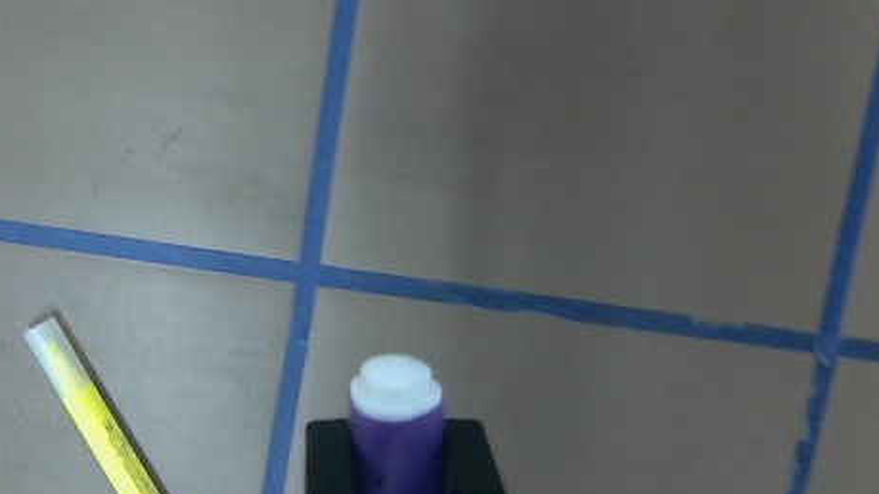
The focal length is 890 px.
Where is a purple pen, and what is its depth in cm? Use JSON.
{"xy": [393, 391], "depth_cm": 14.1}
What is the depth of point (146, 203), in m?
0.40
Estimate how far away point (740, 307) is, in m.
0.40
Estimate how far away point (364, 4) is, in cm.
39.0
